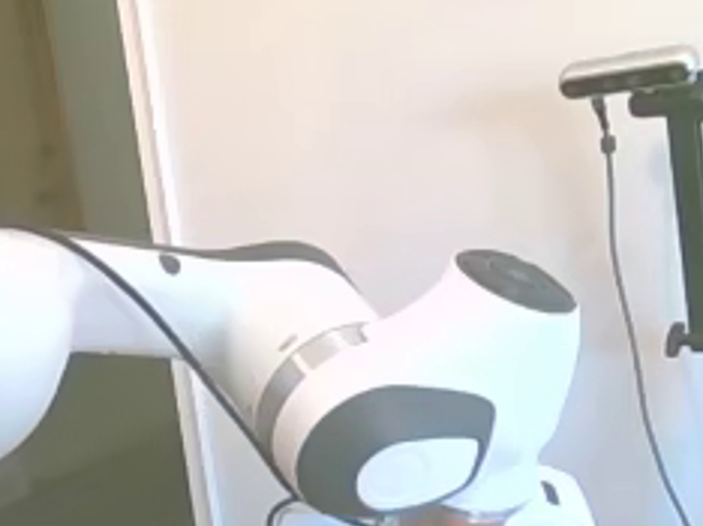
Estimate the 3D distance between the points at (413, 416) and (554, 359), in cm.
8.9
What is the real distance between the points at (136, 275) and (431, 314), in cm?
15.2
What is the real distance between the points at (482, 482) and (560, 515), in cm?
7.7
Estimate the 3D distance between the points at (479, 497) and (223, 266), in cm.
19.1
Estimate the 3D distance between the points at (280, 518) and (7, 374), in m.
0.282
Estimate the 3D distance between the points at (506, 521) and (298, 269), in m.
0.185
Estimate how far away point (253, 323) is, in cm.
63.5
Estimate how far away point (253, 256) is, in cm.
66.3
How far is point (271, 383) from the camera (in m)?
0.607
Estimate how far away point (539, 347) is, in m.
0.602
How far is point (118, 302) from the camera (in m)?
0.607
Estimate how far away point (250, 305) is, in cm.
64.3
